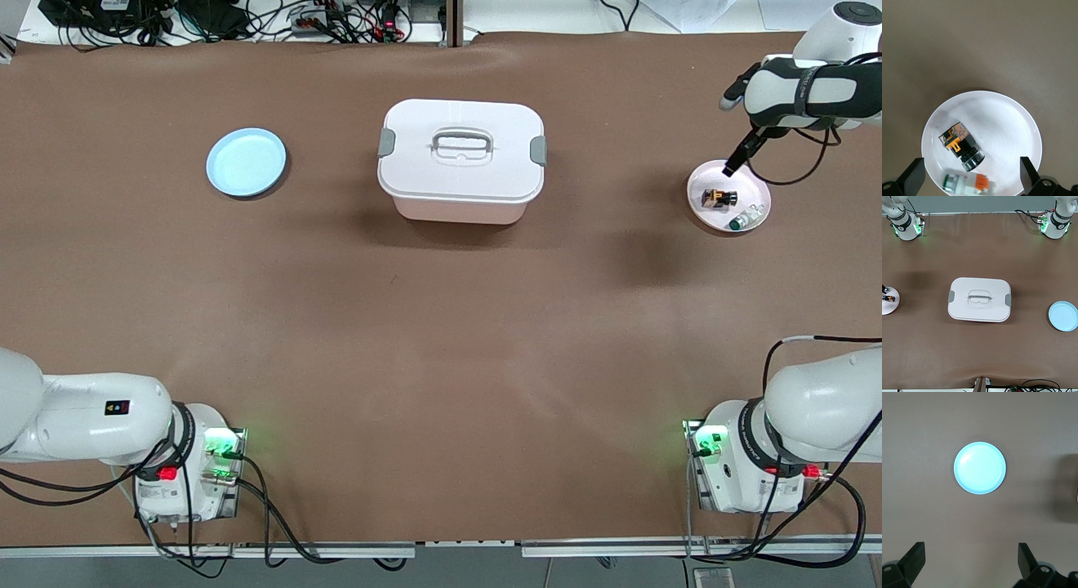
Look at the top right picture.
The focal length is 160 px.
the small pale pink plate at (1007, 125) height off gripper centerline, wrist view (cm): 1 up
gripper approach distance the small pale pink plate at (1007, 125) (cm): 9
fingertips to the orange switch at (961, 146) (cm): 7
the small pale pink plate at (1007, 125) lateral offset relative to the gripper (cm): 5 right
